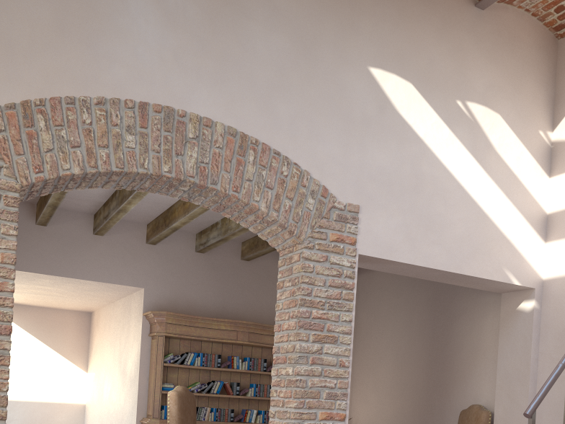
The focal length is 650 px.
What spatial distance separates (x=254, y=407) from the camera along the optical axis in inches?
281

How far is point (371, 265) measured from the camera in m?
5.11

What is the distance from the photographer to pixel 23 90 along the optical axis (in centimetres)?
398

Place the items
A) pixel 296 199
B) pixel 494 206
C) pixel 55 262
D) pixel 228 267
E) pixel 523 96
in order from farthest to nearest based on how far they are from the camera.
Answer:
pixel 228 267
pixel 55 262
pixel 523 96
pixel 494 206
pixel 296 199

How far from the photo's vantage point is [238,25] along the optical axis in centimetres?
470

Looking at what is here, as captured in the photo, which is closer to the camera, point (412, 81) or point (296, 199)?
point (296, 199)

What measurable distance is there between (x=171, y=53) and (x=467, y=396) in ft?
12.8

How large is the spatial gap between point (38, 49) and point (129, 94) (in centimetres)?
52

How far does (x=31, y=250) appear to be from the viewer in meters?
6.57

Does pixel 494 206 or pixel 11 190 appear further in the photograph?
pixel 494 206

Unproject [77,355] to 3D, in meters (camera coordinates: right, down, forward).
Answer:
(-2.93, 2.00, 9.26)

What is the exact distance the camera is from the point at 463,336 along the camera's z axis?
20.6ft

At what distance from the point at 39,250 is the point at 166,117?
297 cm

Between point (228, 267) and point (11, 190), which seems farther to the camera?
point (228, 267)

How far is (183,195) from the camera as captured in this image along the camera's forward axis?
180 inches

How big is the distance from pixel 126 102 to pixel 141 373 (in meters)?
3.41

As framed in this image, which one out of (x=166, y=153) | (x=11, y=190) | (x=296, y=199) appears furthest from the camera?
(x=296, y=199)

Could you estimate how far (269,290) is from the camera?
7608 mm

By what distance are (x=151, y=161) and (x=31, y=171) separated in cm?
69

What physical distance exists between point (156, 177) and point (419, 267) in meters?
2.08

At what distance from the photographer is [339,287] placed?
4.62 m

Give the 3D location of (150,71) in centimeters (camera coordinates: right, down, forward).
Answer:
(-78, -80, 435)

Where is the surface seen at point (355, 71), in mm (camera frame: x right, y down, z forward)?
(522, -945, 5062)
